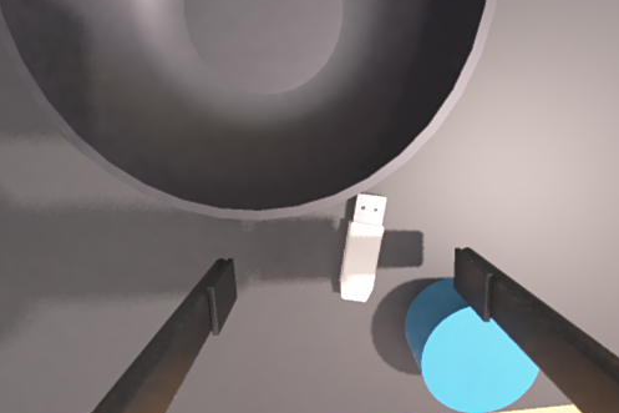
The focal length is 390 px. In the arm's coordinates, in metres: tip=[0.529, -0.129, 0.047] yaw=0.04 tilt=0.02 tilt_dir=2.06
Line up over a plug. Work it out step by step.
Plug: at (363, 247)
Where the gripper would land: (341, 253)
Offset right in the picture ≈ 0.008 m
Offset up in the picture ≈ 0.006 m
Picture right, in the arm's axes = (cos(yaw), sin(yaw)) = (cos(0.04), sin(0.04)) = (0.999, 0.040)
Picture up, in the arm's axes = (-sin(yaw), cos(yaw)) = (-0.040, 0.999)
Move = offset right · picture right + offset up · picture up = 0.008 · (0.999, 0.040) + 0.006 · (-0.040, 0.999) = (0.008, 0.006) m
Goal = tip + move = (0.529, -0.129) + (0.008, 0.006) = (0.537, -0.123) m
Distance to move = √(0.008² + 0.006²) = 0.010 m
Lined up before moving (within 0.02 m)? 0.010 < 0.02, so yes
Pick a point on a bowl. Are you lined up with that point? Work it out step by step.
Bowl: at (244, 54)
Where the gripper would land: (341, 253)
Offset right in the picture ≈ -0.035 m
Offset up in the picture ≈ 0.082 m
Picture right, in the arm's axes = (cos(yaw), sin(yaw)) = (cos(0.04), sin(0.04)) = (0.999, 0.040)
Picture up, in the arm's axes = (-sin(yaw), cos(yaw)) = (-0.040, 0.999)
Move = offset right · picture right + offset up · picture up = -0.035 · (0.999, 0.040) + 0.082 · (-0.040, 0.999) = (-0.038, 0.081) m
Goal = tip + move = (0.529, -0.129) + (-0.038, 0.081) = (0.491, -0.048) m
Distance to move = √((-0.038)² + 0.081²) = 0.089 m
Lined up (within 0.02 m)? 0.089 ≥ 0.02, so no
